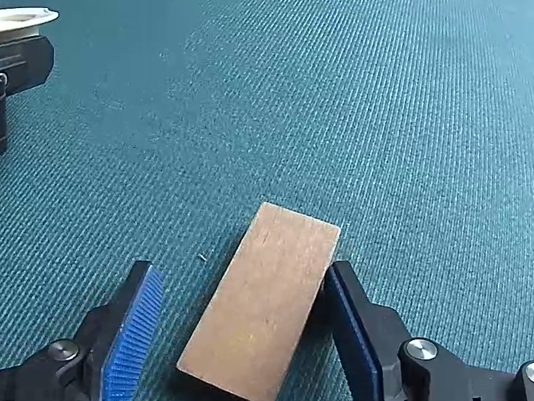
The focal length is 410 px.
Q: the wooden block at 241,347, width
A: Approximately 0.026m.
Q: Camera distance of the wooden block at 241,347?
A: Approximately 0.102m.
